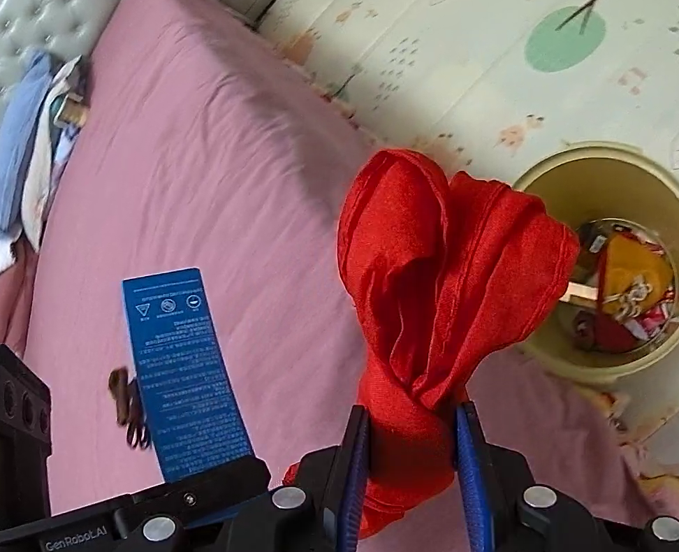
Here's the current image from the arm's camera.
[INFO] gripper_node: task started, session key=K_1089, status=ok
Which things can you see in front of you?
I can see a red cloth, a blue box, a dark cord, a bed with a pink sheet, folded clothes, a bin and a patterned floor mat.

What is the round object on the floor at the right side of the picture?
A bin with items inside

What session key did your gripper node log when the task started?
K_1089

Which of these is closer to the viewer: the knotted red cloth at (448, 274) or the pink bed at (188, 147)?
The knotted red cloth.

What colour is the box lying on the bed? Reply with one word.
Blue

